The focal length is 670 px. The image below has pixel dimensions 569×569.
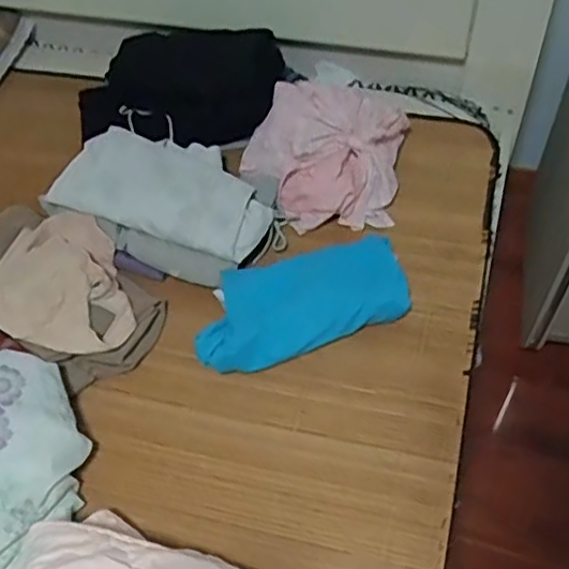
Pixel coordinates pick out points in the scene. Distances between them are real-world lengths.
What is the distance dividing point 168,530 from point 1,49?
0.985 metres

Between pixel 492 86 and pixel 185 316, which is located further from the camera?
pixel 492 86

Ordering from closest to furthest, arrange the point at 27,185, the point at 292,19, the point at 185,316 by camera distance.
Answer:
1. the point at 185,316
2. the point at 27,185
3. the point at 292,19

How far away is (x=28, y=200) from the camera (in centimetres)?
114.9

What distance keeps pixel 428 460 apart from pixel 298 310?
279mm

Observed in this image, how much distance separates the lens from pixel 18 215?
41.52 inches

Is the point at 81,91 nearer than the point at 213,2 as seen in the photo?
Yes

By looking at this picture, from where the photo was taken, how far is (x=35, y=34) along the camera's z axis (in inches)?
54.34

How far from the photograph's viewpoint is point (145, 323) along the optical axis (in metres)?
0.995

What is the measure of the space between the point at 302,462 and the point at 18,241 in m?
0.546

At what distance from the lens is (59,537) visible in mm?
737

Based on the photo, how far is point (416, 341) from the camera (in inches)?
38.40

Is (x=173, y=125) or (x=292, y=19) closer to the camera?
(x=173, y=125)

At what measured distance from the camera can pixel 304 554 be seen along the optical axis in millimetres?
823

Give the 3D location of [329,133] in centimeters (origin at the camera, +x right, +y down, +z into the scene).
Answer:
(7.1, -24.0, 108.1)

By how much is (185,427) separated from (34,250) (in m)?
0.363

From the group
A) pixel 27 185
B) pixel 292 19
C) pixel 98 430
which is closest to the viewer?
pixel 98 430

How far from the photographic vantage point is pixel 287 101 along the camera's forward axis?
3.631ft

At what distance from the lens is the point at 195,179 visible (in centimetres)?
106.9

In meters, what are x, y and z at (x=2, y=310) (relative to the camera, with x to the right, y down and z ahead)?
(-0.408, 0.037, 0.970)

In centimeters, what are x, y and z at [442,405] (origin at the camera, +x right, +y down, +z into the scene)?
(21.4, 16.5, 91.7)

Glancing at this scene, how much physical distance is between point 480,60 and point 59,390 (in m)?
0.880

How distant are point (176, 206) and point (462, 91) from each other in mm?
560
